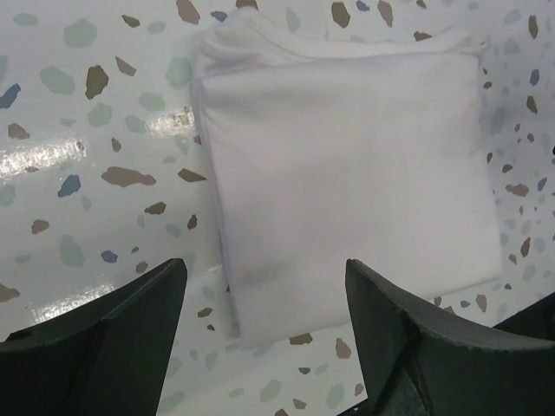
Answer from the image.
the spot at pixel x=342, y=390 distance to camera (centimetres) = 28
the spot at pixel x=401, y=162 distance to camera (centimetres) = 26
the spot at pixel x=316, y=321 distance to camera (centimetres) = 24
